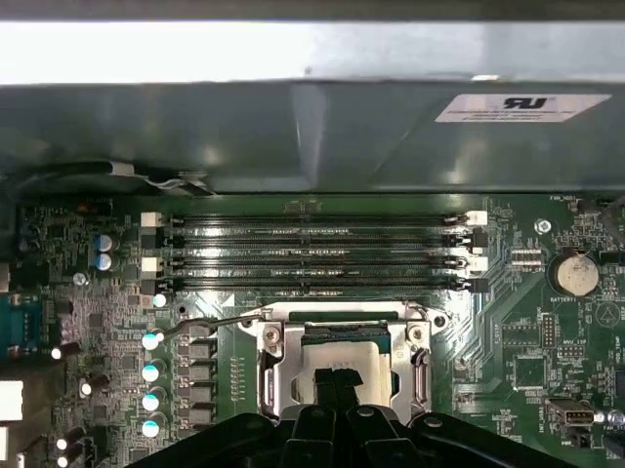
> How far away from the viewer does the surface at 97,290 sit?
1. 0.19 m
2. 0.11 m
3. 0.32 m
1
> How far away from the viewer does the coin cell battery seen at 574,275 sit?
1. 0.18 m
2. 0.32 m
1
> How far away from the viewer does the surface at 29,436 sit?
1. 0.31 m
2. 0.17 m
3. 1.02 m
4. 0.57 m
2
> How far away from the viewer does the surface at 140,441 sit?
1. 0.12 m
2. 0.19 m
2
> How far away from the viewer does the surface at 203,444 sit?
1. 0.07 m
2. 0.10 m
2
> How far away from the viewer does the surface at 477,281 sit?
1. 0.08 m
2. 0.17 m
2
> Quick one: the surface at 170,422 or the surface at 287,453, which is farther out from the camera?
1. the surface at 287,453
2. the surface at 170,422
2
